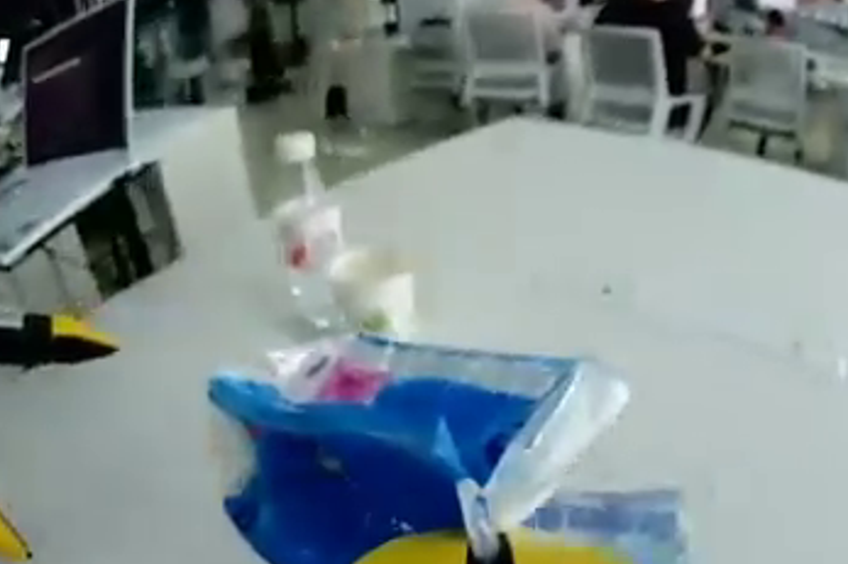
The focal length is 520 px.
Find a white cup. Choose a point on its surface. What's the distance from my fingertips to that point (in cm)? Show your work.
Where the fingertips would meet: pixel (529, 515), depth ≈ 12.8 cm
White cup: pixel (382, 313), depth ≈ 38.9 cm
Forward = object depth - fingertip depth = 38.9 - 12.8 = 26.1 cm
Right of the fingertips ≈ -9.0 cm
Down from the fingertips ≈ -4.8 cm
Distance = √(forward² + right² + down²) = √(26.1² + (-9.0)² + (-4.8)²) = 28.0 cm
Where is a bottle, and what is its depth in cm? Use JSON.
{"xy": [306, 220], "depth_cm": 41.2}
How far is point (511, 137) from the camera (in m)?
0.992
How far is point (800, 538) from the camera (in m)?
0.247
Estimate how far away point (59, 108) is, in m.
0.551
